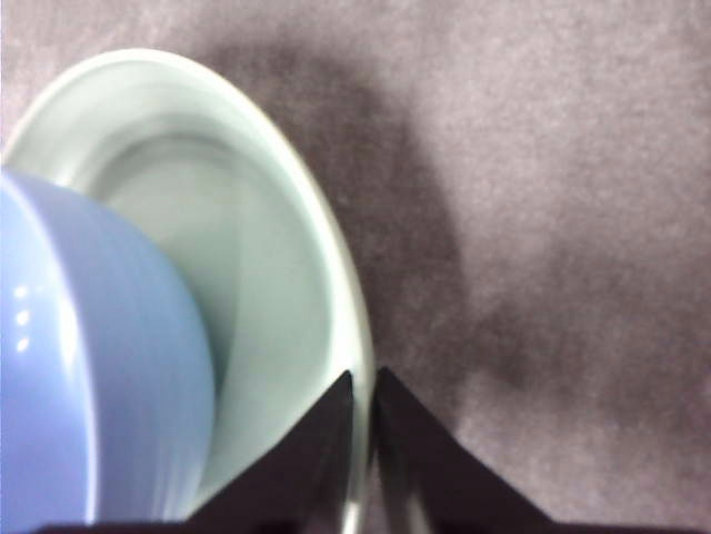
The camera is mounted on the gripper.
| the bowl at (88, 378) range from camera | 9.9 cm |
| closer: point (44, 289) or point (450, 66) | Point (450, 66) |
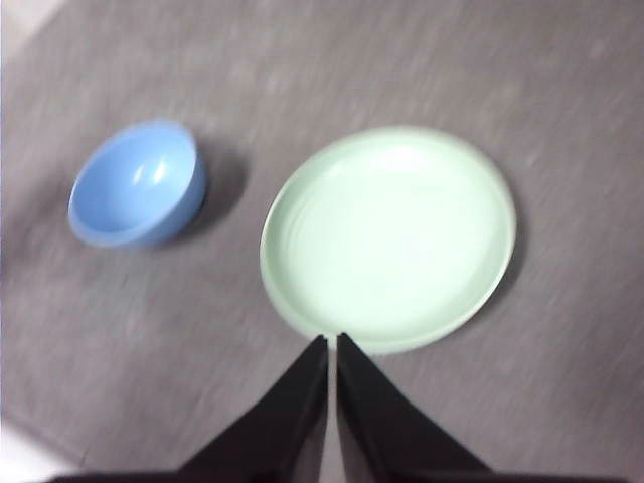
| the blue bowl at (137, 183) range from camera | 48.6 cm |
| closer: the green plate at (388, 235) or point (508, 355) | Point (508, 355) |
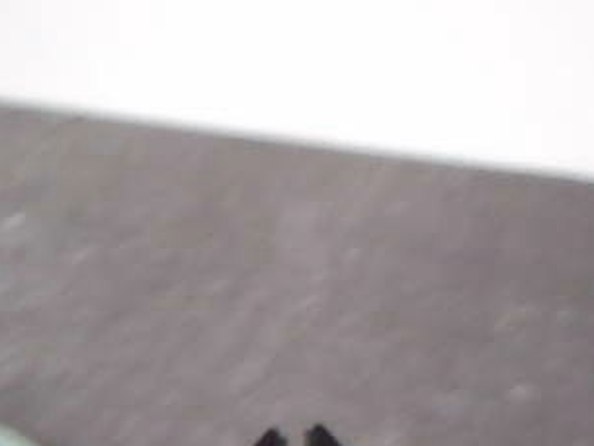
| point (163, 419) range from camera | 50.1 cm |
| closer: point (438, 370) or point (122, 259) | Point (438, 370) |
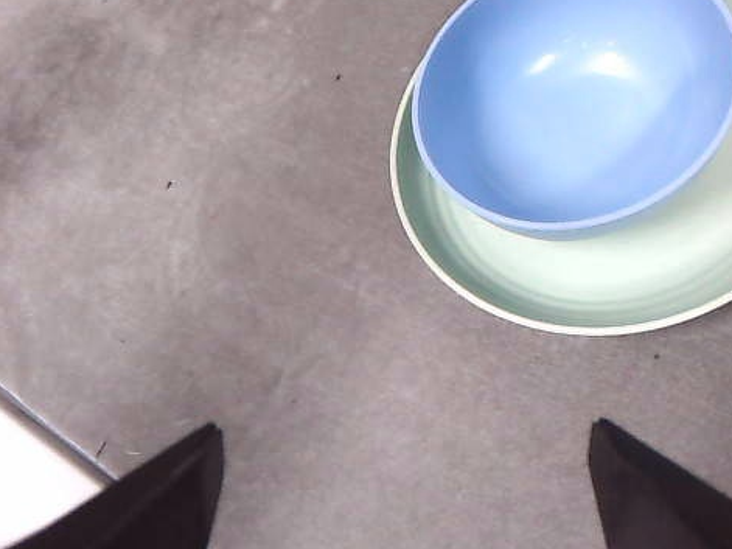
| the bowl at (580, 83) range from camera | 35.5 cm |
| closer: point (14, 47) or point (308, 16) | Point (308, 16) |
